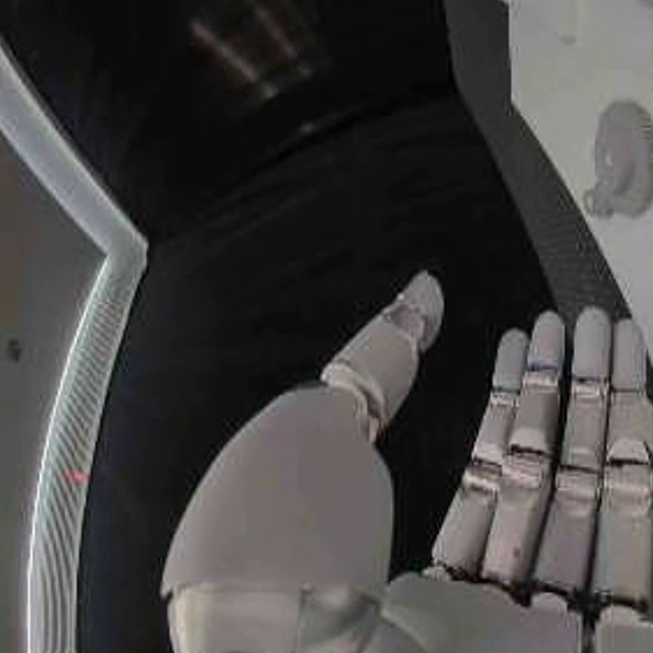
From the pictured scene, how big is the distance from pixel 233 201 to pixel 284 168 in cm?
30.6

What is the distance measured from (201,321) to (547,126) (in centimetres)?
131.1

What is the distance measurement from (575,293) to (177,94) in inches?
69.02

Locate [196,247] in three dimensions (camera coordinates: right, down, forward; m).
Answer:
(-0.689, -0.341, 1.656)

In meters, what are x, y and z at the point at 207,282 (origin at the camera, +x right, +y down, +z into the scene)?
(-0.539, -0.168, 1.443)

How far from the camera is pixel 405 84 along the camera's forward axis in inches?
53.16

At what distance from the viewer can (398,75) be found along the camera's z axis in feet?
4.346

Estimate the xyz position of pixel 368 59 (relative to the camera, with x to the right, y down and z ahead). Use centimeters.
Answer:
(12.6, -96.7, 128.6)

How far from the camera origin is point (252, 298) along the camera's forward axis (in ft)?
4.052

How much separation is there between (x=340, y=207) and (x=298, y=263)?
247 millimetres

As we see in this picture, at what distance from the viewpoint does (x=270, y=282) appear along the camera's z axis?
122.6 cm

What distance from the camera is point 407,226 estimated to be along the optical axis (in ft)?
3.485

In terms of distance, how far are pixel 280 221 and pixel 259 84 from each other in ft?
1.845

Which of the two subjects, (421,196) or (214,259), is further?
(214,259)

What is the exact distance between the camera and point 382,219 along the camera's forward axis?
1128mm

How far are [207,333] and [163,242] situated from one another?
3.080ft

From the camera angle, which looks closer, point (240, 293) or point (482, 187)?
point (482, 187)

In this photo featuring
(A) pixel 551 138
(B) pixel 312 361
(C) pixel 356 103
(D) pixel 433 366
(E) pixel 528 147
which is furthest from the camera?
(C) pixel 356 103

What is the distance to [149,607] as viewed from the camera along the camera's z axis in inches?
33.57

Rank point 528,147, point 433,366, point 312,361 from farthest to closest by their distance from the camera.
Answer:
point 312,361
point 433,366
point 528,147

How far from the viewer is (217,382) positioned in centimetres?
112.3

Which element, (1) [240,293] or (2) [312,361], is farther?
(1) [240,293]

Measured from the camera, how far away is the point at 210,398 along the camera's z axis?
110.4 cm
